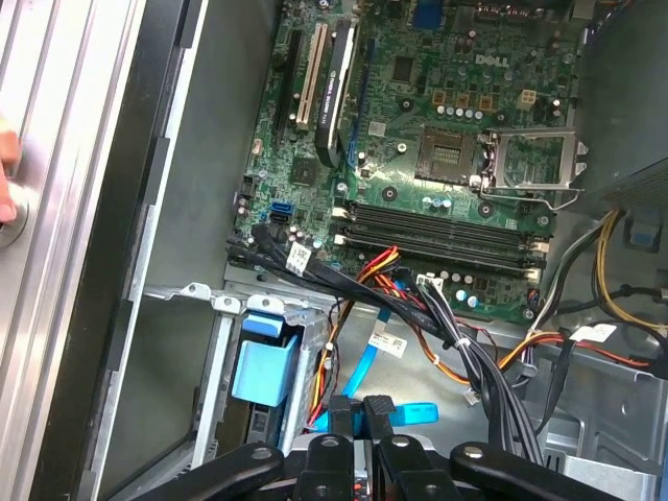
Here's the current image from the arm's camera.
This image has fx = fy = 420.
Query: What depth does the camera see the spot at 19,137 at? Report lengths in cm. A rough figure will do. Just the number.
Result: 39
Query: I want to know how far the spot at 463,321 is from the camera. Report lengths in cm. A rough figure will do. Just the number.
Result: 32
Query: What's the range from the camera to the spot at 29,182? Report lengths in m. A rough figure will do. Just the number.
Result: 0.39
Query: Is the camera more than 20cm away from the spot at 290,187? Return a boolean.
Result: true
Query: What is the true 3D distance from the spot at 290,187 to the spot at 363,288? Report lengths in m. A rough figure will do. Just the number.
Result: 0.13
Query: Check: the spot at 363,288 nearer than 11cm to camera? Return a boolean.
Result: false
